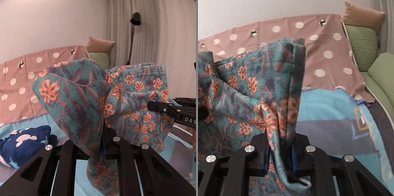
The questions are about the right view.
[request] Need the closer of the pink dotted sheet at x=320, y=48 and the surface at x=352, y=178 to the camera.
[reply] surface at x=352, y=178
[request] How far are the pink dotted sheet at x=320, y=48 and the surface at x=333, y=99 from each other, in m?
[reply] 0.49
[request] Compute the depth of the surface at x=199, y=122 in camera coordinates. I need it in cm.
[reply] 13
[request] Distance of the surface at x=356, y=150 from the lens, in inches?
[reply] 13
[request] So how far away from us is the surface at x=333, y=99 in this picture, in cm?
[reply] 58
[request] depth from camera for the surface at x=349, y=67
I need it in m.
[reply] 0.83
